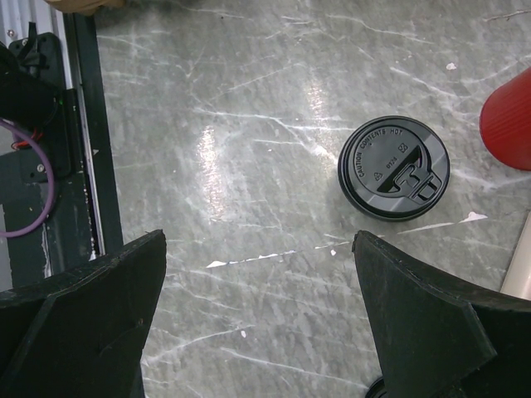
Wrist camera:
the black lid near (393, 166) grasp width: 9 centimeters
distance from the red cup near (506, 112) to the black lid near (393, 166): 16 centimeters
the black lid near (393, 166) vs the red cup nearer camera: the black lid
